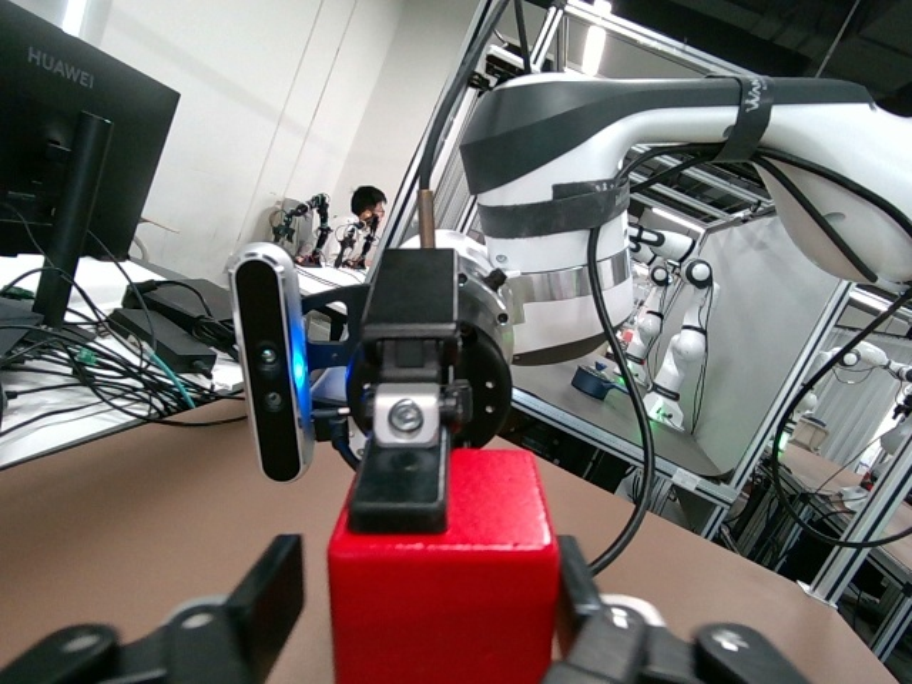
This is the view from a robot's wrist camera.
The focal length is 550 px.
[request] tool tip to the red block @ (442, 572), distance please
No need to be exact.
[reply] 0.04 m
